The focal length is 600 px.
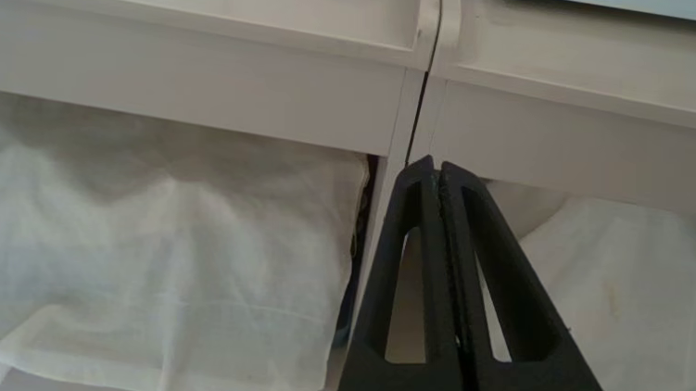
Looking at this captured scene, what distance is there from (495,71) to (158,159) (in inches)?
18.06

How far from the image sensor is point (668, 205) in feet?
1.686

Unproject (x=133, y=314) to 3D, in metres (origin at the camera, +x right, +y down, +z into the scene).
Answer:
(-0.264, 0.148, 0.764)

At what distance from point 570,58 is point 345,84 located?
184mm

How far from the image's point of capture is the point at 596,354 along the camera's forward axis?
75.7cm

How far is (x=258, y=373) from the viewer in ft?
2.538

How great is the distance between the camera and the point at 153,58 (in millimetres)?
483

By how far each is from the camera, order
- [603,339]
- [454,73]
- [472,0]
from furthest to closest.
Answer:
[603,339]
[472,0]
[454,73]

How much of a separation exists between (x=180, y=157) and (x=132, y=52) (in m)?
0.282

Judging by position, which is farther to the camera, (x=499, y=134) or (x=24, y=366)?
(x=24, y=366)

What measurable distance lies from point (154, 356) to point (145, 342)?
2.1 centimetres

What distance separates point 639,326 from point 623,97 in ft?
1.323

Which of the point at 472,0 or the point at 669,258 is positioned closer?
the point at 472,0

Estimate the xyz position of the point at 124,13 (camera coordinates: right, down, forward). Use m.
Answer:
(-0.163, -0.134, 0.457)

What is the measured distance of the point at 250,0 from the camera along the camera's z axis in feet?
1.569

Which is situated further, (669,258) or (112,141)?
(112,141)

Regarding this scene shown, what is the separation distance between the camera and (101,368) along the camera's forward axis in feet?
2.529

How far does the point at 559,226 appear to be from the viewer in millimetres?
676

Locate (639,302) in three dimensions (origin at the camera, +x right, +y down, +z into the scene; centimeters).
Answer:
(35.7, 13.1, 71.8)

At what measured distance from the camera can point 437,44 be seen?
438 millimetres

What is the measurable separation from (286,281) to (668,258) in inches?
18.09

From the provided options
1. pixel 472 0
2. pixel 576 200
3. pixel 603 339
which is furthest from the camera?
pixel 603 339

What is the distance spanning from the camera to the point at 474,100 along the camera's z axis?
1.545 feet
